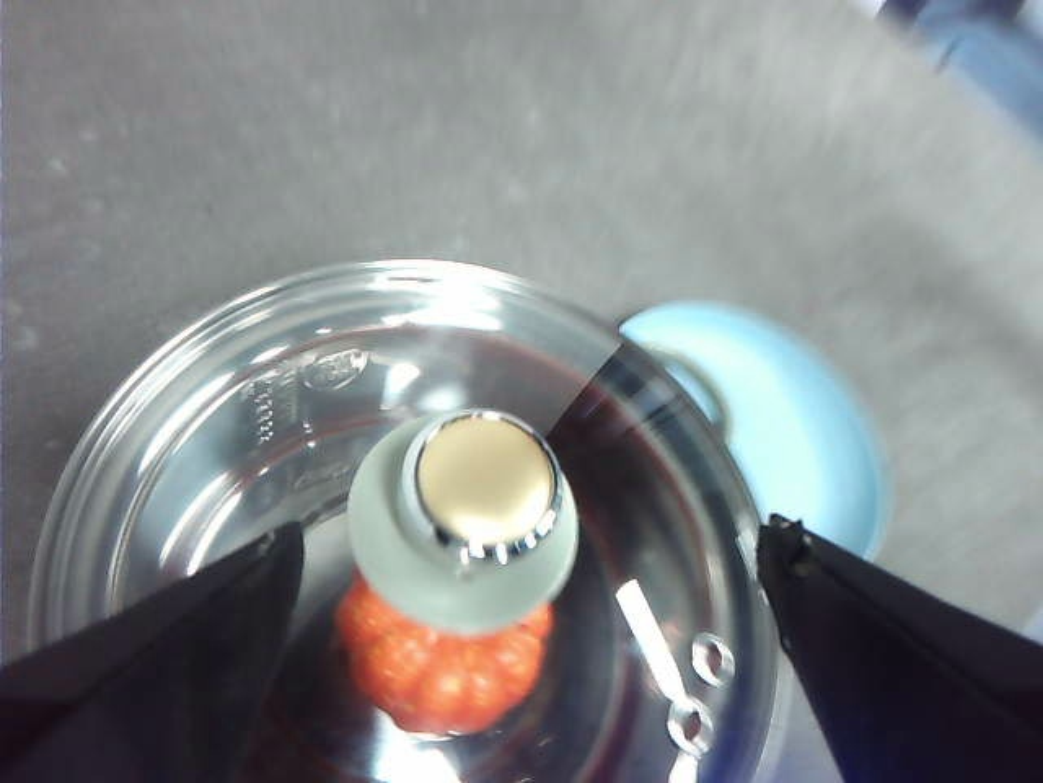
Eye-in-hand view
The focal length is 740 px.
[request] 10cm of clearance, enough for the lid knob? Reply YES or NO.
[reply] YES
